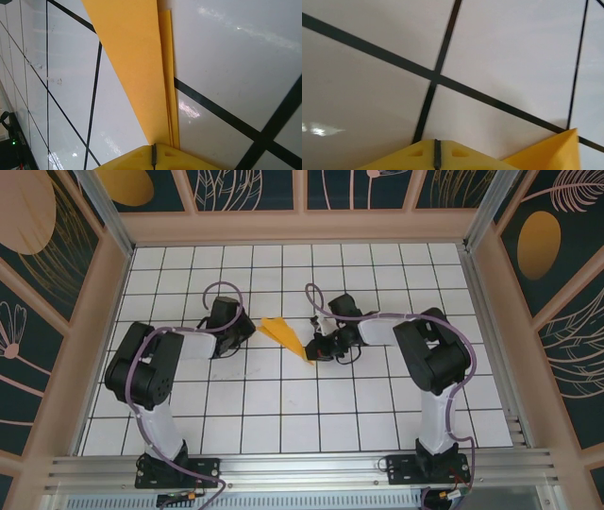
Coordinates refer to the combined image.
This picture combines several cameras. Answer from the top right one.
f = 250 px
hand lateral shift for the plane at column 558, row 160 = 58 mm right
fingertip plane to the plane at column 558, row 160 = 18 mm
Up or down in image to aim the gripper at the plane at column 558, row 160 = down
